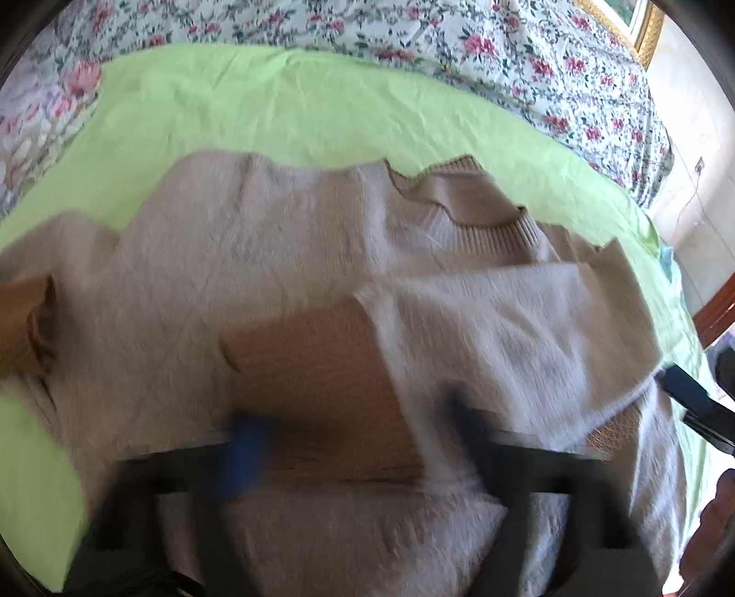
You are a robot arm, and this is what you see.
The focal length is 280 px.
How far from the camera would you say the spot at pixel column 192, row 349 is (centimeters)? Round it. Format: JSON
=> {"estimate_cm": 11}
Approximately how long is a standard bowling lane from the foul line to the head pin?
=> A standard bowling lane measures approximately 18.3 metres, or 60 feet, from the foul line to the head pin.
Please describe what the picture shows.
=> The picture shows a beige knitted sweater with brown cuffs lying on a light green sheet, with floral fabric behind it and dark gripper parts in the foreground.
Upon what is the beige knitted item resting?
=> The beige knitted item is resting on a light green sheet.
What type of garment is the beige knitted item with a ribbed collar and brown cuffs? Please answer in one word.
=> Sweater
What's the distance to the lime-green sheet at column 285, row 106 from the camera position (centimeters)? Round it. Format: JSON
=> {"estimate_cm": 23}
